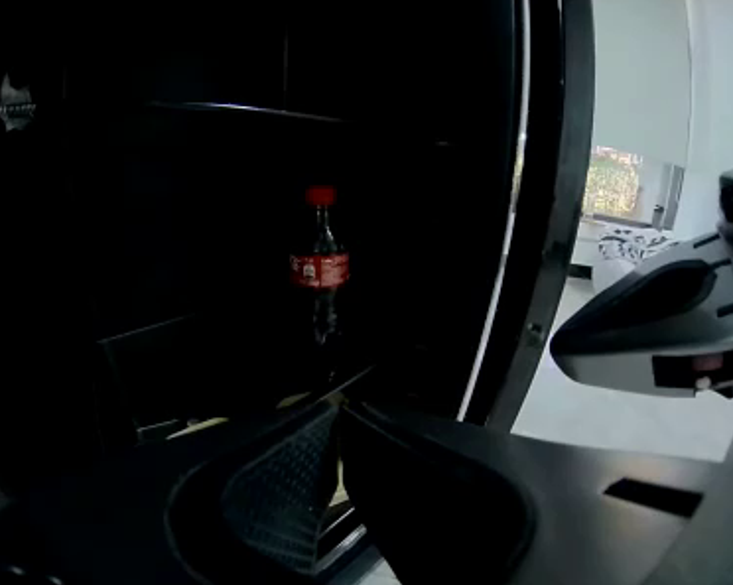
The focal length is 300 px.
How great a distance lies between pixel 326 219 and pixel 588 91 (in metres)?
0.214

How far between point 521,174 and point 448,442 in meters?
0.202

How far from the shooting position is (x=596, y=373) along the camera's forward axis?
0.143 meters

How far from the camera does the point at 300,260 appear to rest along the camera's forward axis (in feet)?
0.710

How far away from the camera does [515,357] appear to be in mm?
242

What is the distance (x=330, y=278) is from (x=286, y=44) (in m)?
0.317

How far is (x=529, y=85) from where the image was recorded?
0.174 m

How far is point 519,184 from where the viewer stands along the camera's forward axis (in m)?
0.203

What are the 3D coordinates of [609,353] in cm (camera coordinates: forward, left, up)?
(13.1, -12.5, -3.4)

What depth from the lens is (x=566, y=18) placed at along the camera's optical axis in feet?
0.430

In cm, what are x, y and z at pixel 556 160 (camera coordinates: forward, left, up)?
(17.7, -13.4, 8.8)

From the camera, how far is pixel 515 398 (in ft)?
0.868

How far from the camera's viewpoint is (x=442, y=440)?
0.247 feet

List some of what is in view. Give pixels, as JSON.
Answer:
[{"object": "open mini fridge", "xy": [111, 50]}]
